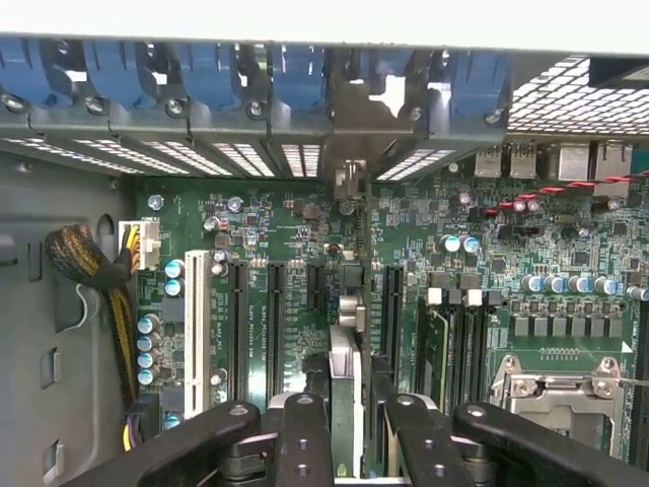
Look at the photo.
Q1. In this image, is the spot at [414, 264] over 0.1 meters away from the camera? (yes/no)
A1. yes

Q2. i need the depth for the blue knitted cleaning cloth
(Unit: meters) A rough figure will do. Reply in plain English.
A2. The camera can't see the blue knitted cleaning cloth from here.

